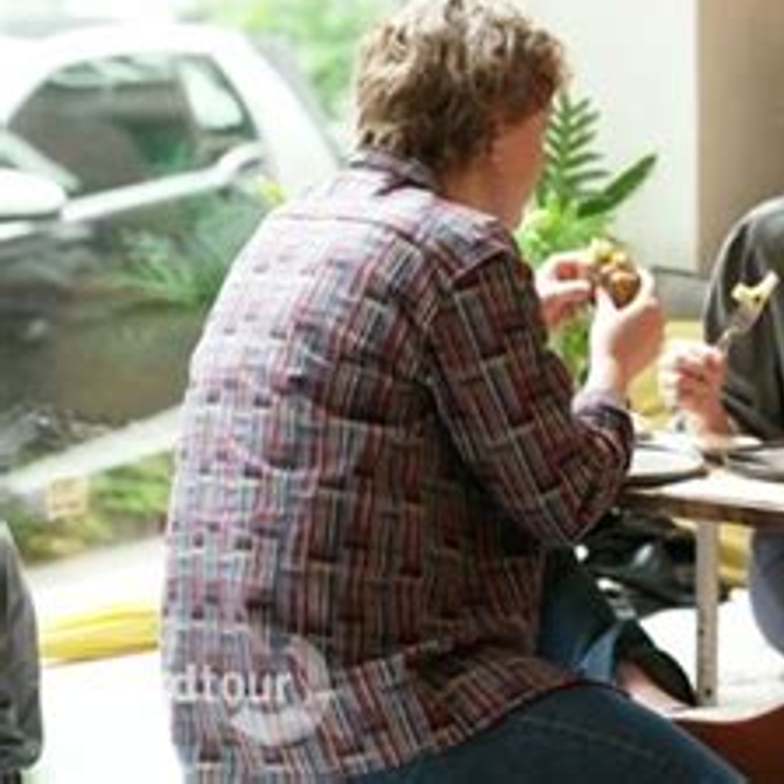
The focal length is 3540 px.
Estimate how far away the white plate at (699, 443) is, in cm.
357.6
